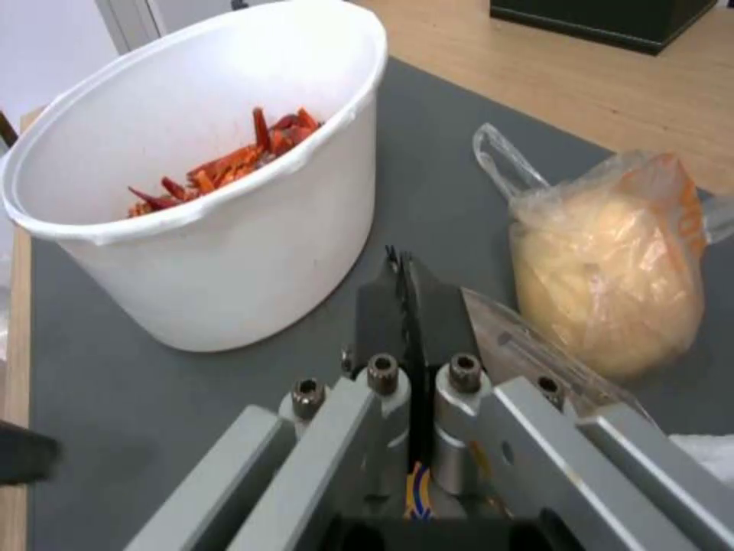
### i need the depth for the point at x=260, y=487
~69 millimeters

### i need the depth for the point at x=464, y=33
~473 millimeters

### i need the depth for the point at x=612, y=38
~385 millimeters

